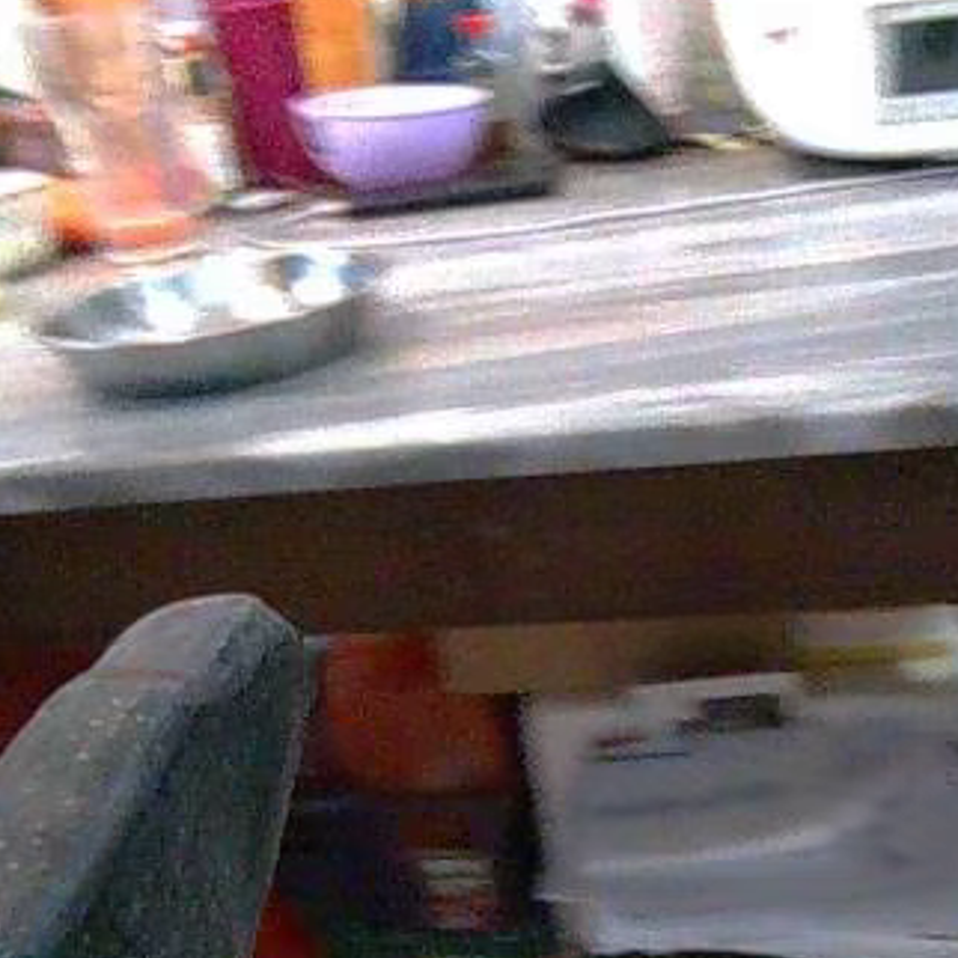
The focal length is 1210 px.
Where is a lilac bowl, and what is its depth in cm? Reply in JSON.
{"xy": [403, 132], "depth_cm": 84.2}
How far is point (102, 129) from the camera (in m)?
0.715
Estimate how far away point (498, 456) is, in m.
0.407
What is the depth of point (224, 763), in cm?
8.1
